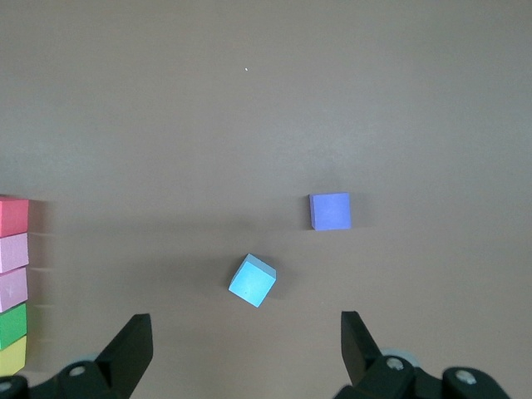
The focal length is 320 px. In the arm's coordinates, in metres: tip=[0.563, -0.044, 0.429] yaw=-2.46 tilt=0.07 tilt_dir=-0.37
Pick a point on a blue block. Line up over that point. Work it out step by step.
Blue block: pixel (253, 278)
Where the gripper would land: (268, 220)
Error right in the image ≈ -0.025 m
Error up in the image ≈ -0.093 m
Image right, in the arm's axes = (cos(yaw), sin(yaw)) = (cos(-2.46), sin(-2.46)) = (-0.777, -0.630)
Image up, in the arm's axes = (-sin(yaw), cos(yaw)) = (0.630, -0.777)
Move = error right × image right + error up × image up = -0.025 × (-0.777, -0.630) + (-0.093) × (0.630, -0.777) = (-0.039, 0.088) m
Goal = tip + move = (0.563, -0.044) + (-0.039, 0.088) = (0.524, 0.044) m
Length of the move = √((-0.039)² + 0.088²) = 0.096 m
Lined up to begin with (within 0.02 m)? 0.096 ≥ 0.02, so no
